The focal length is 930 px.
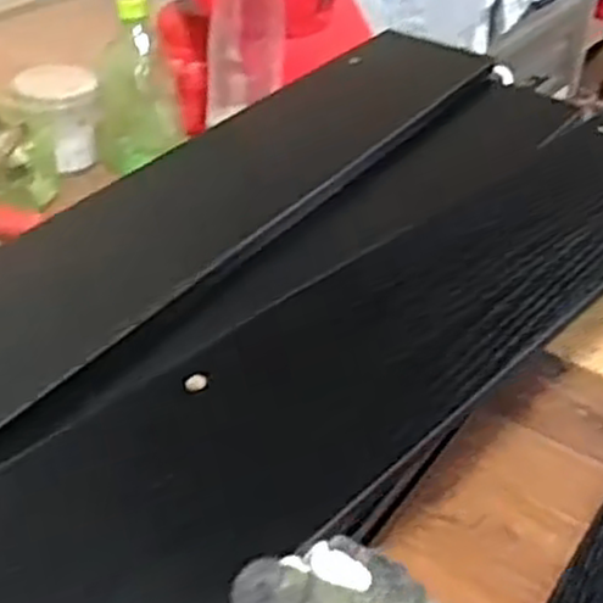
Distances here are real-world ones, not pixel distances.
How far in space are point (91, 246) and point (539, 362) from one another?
1.205 ft

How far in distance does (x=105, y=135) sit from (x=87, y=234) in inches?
12.95

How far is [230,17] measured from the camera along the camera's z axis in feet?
2.744

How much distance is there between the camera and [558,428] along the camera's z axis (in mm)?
707

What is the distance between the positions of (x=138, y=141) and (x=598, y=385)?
0.491 metres

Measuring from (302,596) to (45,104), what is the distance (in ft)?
2.271

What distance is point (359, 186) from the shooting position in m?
0.563

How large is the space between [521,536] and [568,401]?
5.67 inches

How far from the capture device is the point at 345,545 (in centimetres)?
35.3

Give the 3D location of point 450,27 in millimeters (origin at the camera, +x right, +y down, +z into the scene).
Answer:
(251, -464, 1553)

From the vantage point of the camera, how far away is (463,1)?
152.2 centimetres

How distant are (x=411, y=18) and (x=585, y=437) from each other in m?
1.049

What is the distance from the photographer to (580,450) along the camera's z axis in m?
0.690

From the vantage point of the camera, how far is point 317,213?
537 millimetres

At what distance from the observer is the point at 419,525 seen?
62.5 centimetres

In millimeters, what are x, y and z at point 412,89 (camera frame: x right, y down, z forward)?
(91, -174, 758)

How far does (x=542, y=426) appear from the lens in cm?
71.0

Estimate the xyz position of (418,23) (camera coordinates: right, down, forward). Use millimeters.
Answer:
(199, -473, 1563)
